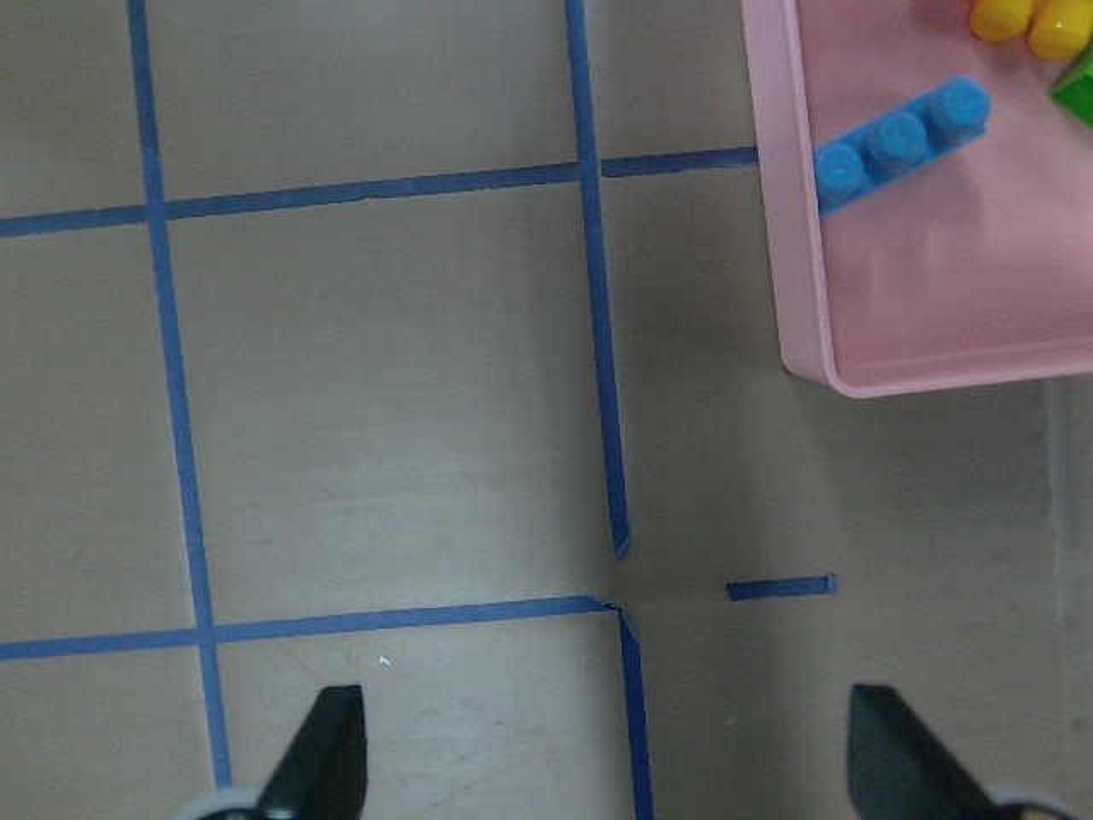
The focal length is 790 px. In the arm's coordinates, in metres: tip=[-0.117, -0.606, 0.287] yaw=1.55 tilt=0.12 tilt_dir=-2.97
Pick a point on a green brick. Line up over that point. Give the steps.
Green brick: pixel (1064, 94)
Where the gripper would land: (589, 516)
Gap right in the image ≈ 0.251 m
Gap up in the image ≈ 0.219 m
Image right, in the arm's axes = (cos(yaw), sin(yaw)) = (cos(1.55), sin(1.55)) = (0.021, 1.000)
Image up, in the arm's axes = (-sin(yaw), cos(yaw)) = (-1.000, 0.021)
Move = gap right × image right + gap up × image up = 0.251 × (0.021, 1.000) + 0.219 × (-1.000, 0.021) = (-0.214, 0.256) m
New position = tip + move = (-0.117, -0.606) + (-0.214, 0.256) = (-0.331, -0.350) m
Distance to move = √((-0.214)² + 0.256²) = 0.334 m
Lined up before the move (within 0.02 m)? 0.334 ≥ 0.02, so no
